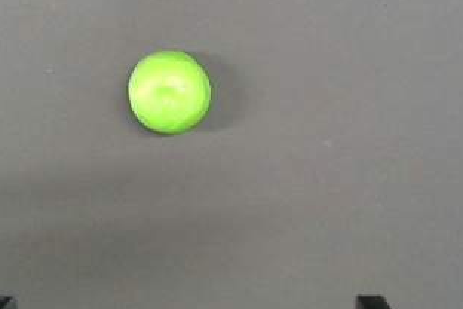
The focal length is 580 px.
Query: From where this photo was taken, how far away is the green apple located at <168, 92>?
Result: Depth: 20.4 inches.
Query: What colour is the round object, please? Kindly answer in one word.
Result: Green
Query: Looking at the green apple located at <168, 92>, how wide is it?
Result: Around 3.0 inches across.
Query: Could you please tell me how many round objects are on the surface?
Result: There is one round object on the surface.
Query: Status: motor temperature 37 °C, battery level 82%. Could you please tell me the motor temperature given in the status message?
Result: It is 37 °C.
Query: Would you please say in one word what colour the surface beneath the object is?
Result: Grey
